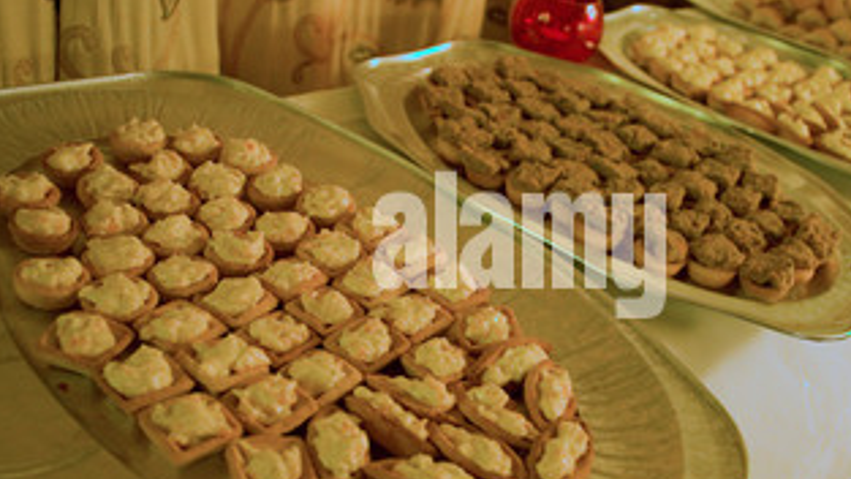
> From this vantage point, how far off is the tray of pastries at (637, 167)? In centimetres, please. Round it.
89
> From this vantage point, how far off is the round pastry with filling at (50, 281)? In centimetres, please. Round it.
61
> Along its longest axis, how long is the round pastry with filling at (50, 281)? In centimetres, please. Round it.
4
